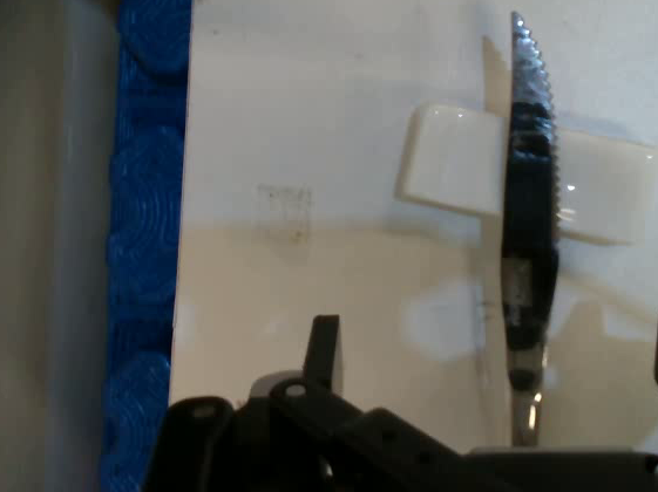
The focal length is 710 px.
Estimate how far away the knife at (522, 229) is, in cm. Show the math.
Physical size ≈ 1.7 cm
Edges: (502, 229), (557, 229)
Size in the image = 557 − 502 = 55 px
Depth = focal length × physical size ÷ size in the image = 710 × 1.7 ÷ 55 = 21.9 cm
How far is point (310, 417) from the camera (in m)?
0.117
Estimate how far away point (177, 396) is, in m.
0.258
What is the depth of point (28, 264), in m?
0.519
